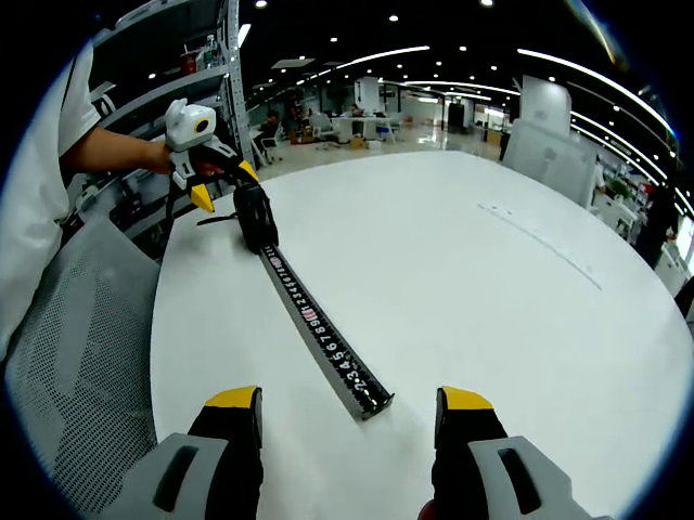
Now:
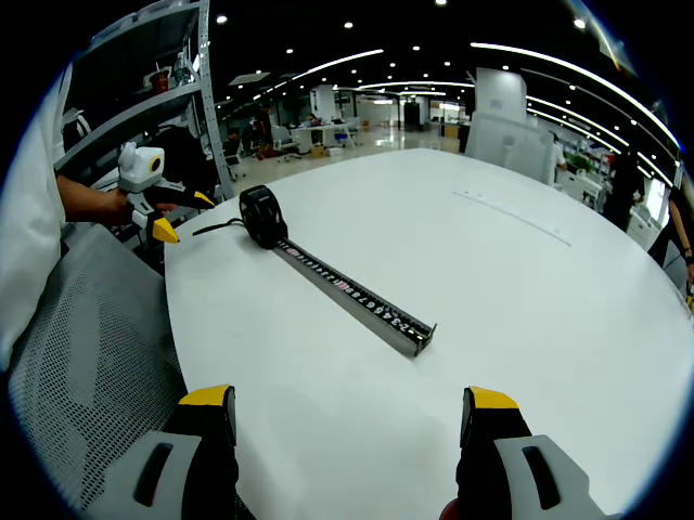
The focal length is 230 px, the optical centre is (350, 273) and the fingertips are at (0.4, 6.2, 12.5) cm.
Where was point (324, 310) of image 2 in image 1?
[286, 337]
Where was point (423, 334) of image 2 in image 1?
[379, 398]
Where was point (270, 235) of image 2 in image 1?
[260, 239]
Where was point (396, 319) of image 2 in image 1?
[354, 371]
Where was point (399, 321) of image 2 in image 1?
[357, 375]
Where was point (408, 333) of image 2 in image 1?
[361, 393]
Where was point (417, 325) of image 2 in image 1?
[375, 386]
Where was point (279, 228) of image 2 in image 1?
[269, 231]
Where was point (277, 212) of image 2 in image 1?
[266, 215]
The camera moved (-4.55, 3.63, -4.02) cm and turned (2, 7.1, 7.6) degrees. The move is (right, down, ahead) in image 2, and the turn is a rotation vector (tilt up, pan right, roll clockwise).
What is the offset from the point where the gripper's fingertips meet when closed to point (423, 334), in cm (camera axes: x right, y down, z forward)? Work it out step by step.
Same point in image 1: (379, 398)
Lens distortion: too large to triangulate
Depth by eye ≈ 17.2 cm
Right of the camera ≈ 5.8 cm
Down from the camera ≈ 4.8 cm
From the fingertips = (right, down, depth) − fingertips = (5.8, 4.8, 17.2) − (0.4, 6.2, 12.5) = (5.4, -1.4, 4.7) cm
Between the fingers? no
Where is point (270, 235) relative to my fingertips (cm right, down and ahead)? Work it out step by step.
Same point in image 1: (260, 239)
Lens distortion: small
With the camera's turn undone = (260, 239) rotated by (-2, -7.1, -7.6) degrees = (222, 260)
Shift in x = 222 − 270 = -48 px
Pixels from centre = 222 − 350 = -128 px
Depth = (focal length × move right − pixels from centre × move ahead) ÷ shift = (230 × (-4.55) − (-128) × (-4.02)) ÷ (-48) = (-1046.5 − 514.56) ÷ (-48) = -1561.06 ÷ (-48) = 32.5 cm
Right of the camera ≈ -11.8 cm
Down from the camera ≈ -5.7 cm
From the fingertips = (right, down, depth) − fingertips = (-11.8, -5.7, 32.5) − (0.4, 6.2, 12.5) = (-12.2, -11.9, 20.0) cm
Between the fingers? no
